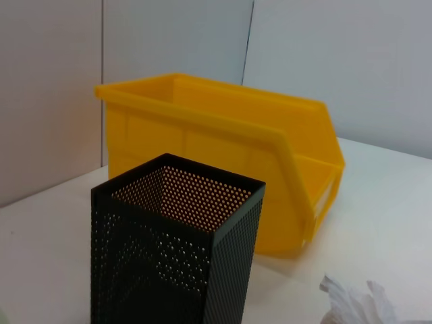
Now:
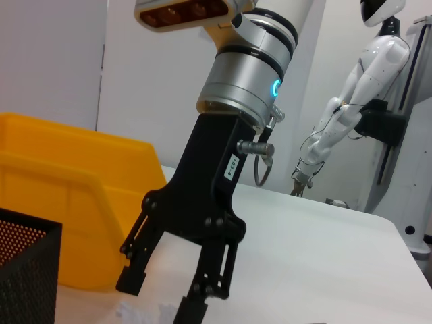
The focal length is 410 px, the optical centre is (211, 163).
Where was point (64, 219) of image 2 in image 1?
hidden
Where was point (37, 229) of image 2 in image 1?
[237, 187]
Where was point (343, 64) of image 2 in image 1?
out of view
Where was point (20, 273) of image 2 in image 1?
[233, 232]
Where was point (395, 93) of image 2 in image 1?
out of view
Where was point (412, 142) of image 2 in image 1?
out of view
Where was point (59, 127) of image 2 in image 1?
[224, 87]
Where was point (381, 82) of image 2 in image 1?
out of view
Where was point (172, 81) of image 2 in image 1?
[326, 38]
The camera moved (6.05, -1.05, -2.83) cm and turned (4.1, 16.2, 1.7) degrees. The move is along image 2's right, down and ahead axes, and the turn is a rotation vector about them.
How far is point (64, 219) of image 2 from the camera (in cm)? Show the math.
Match in image 1: hidden, so can't triangulate
Estimated depth ≈ 36.6 cm
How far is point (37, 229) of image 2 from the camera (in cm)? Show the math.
Match in image 1: (237, 187)
Lens distortion: small
With the camera's turn undone = (237, 187) rotated by (-4.1, -16.2, -1.7) degrees = (120, 219)
Disparity in x = 120 - 37 = 83 px
Pixels from centre = 120 - 211 = -91 px
Depth = (focal length · move right - pixels from centre · move ahead) / disparity = (410 · 6.05 - (-91) · (-2.83)) / 83 = (2480.5 - 257.53) / 83 = 2222.97 / 83 = 26.8 cm
